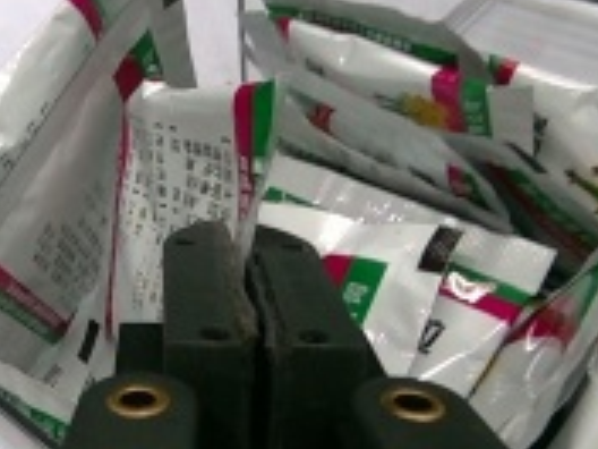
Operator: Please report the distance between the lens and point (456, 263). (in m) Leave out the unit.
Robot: 0.141
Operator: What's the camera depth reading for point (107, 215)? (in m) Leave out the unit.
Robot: 0.162
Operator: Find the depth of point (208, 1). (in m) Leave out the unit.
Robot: 0.195
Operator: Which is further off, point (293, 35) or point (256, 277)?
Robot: point (293, 35)
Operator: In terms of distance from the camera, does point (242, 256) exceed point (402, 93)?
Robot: no
